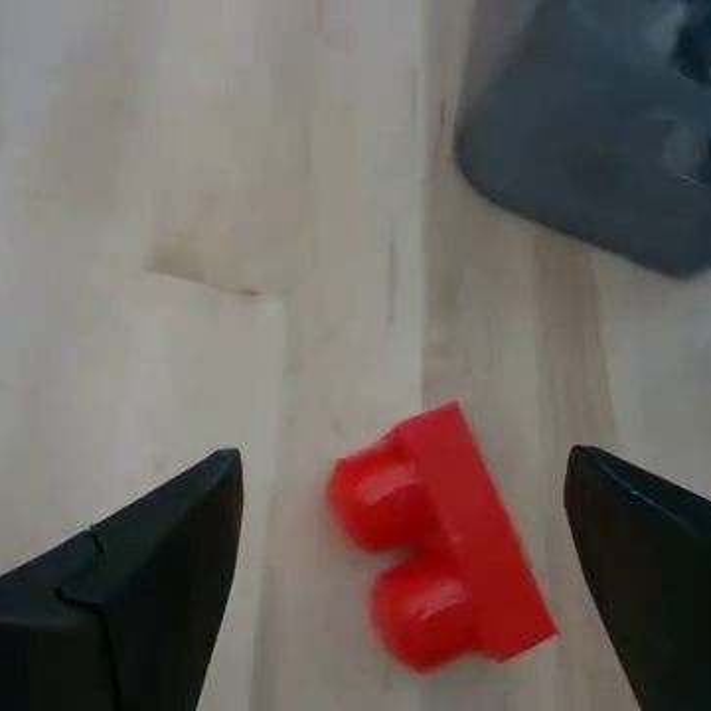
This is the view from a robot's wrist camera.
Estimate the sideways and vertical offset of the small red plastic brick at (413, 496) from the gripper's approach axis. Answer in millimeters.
right 5 and down 31
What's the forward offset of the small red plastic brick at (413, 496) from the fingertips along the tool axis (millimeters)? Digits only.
43
